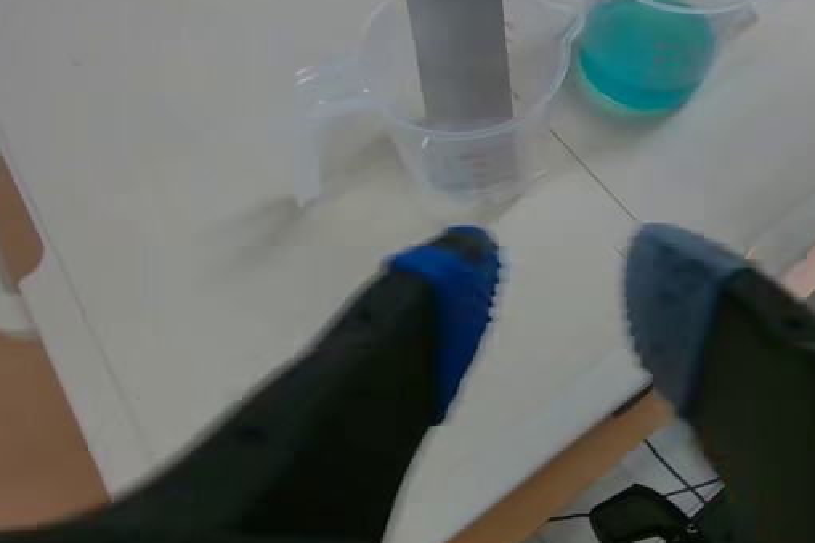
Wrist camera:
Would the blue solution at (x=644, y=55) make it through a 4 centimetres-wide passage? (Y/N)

N

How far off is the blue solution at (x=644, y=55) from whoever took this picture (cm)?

33.1

